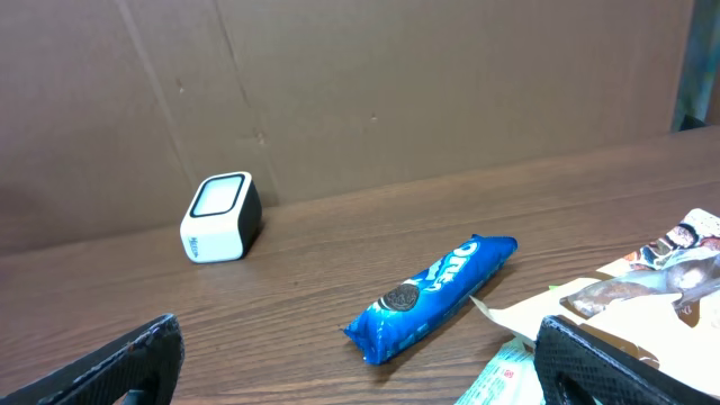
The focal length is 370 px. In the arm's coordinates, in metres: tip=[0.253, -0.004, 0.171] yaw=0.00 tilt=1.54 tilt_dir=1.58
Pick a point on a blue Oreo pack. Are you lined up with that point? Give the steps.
Blue Oreo pack: pixel (425, 299)
Spot straight below the gripper: below the picture
Error right in the picture ≈ 0.029 m
Error up in the picture ≈ 0.176 m
Picture right, in the arm's axes = (cos(yaw), sin(yaw)) = (cos(0.00), sin(0.00)) = (1.000, 0.000)
Picture up, in the arm's axes = (-sin(yaw), cos(yaw)) = (0.000, 1.000)
Move = error right × picture right + error up × picture up = 0.029 × (1.000, 0.000) + 0.176 × (0.000, 1.000) = (0.029, 0.176) m
Target = tip + move = (0.253, -0.004) + (0.029, 0.176) = (0.282, 0.172) m
Length of the move = √(0.029² + 0.176²) = 0.178 m
Lined up (within 0.02 m)? 0.178 ≥ 0.02, so no
